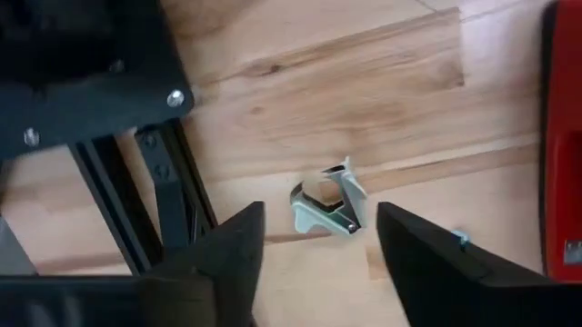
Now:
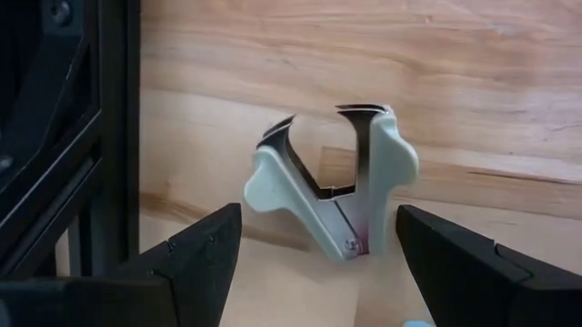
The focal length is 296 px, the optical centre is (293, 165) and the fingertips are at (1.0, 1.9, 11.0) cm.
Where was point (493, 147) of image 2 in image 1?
[402, 156]
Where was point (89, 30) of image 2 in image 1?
[179, 174]
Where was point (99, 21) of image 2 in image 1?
[180, 166]
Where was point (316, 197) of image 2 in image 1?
[326, 213]
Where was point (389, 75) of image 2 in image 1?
[341, 138]
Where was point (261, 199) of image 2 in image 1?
[303, 225]
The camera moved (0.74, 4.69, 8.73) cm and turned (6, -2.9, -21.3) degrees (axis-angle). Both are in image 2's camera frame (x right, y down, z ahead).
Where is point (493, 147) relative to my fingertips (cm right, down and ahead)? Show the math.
In image 1: (402, 156)
Lens distortion: small
Corrected for the turn = (402, 156) rotated by (-6, 2.9, 21.3) degrees = (410, 231)
Shift in y = 231 − 147 = 84 px
Pixels from centre = 231 − 165 = 66 px
Depth = (focal length × move down − pixels from centre × move ahead) ÷ shift = (296 × 4.69 − 66 × 8.73) ÷ 84 = (1388.24 − 576.18) ÷ 84 = 812.06 ÷ 84 = 9.7 cm
Right of the camera = (x − centre x) × depth ÷ focal length = (493 − 293) × 9.7 ÷ 296 = 6.6 cm
Down from the camera = (y − centre y) × depth ÷ focal length = (147 − 165) × 9.7 ÷ 296 = -0.6 cm
Offset = (right, down, depth) − fingertips = (6.6, -0.6, 9.7) − (1.0, 1.9, 11.0) = (5.6, -2.5, -1.3) cm
If I closed now, would that point be between the fingertips? no
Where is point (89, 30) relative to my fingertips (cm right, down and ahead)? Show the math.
In image 1: (179, 174)
Lens distortion: small
Corrected for the turn = (179, 174) rotated by (-6, 2.9, 21.3) degrees = (194, 165)
Shift in y = 165 − 30 = 135 px
Pixels from centre = 165 − 165 = 0 px
Depth = (focal length × move down − pixels from centre × move ahead) ÷ shift = (296 × 4.69 − 0 × 8.73) ÷ 135 = (1388.24 − 0) ÷ 135 = 1388.24 ÷ 135 = 10.3 cm
Right of the camera = (x − centre x) × depth ÷ focal length = (89 − 293) × 10.3 ÷ 296 = -7.1 cm
Down from the camera = (y − centre y) × depth ÷ focal length = (30 − 165) × 10.3 ÷ 296 = -4.7 cm
Offset = (right, down, depth) − fingertips = (-7.1, -4.7, 10.3) − (1.0, 1.9, 11.0) = (-8.1, -6.6, -0.7) cm
If I closed now, would that point be between the fingertips? no
